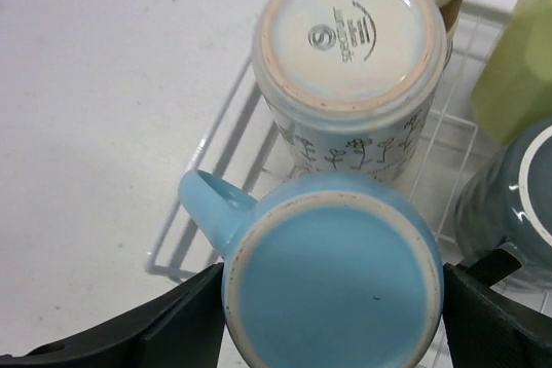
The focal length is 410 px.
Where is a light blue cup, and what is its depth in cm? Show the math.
Position in the image: (333, 273)
Opposite edges: (222, 287), (442, 289)
Span in pixels = sqrt((442 - 222)^2 + (289 - 287)^2) = 220 px
Physical span: about 6.4 cm
Distance from the camera = focal length * physical span / span in pixels = 410 * 6.4 / 220 = 11.9 cm
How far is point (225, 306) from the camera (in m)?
0.12
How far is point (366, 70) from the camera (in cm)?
17.0
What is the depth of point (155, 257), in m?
0.32
